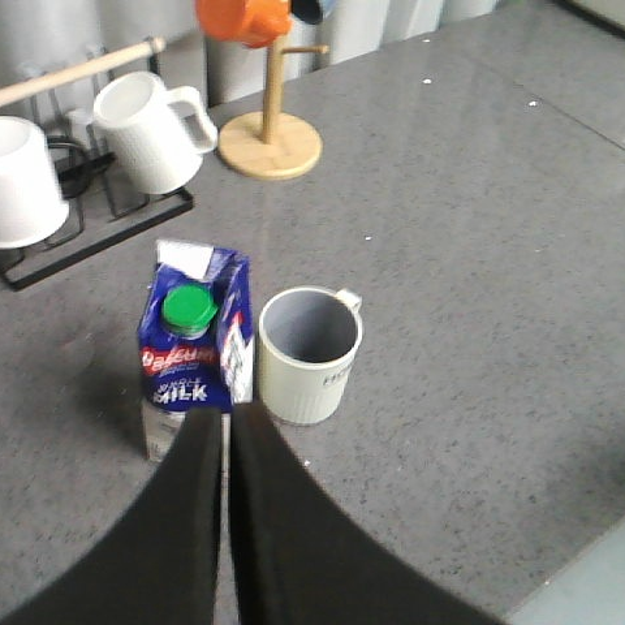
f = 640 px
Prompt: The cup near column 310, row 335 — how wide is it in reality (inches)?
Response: 3.0 inches

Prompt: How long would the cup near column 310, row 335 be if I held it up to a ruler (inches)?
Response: 4.7 inches

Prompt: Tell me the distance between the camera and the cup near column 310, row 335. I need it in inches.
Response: 22.1 inches

